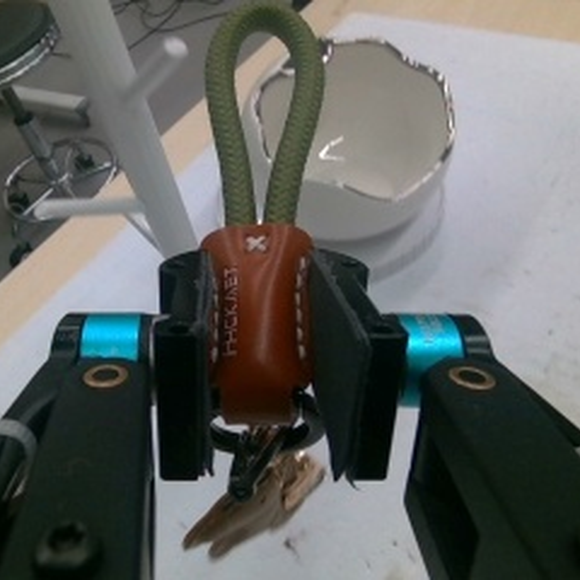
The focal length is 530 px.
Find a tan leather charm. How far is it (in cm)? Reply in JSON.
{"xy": [259, 354], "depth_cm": 9.3}
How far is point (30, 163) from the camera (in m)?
1.562
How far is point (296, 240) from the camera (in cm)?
10.2
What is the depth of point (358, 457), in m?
0.081
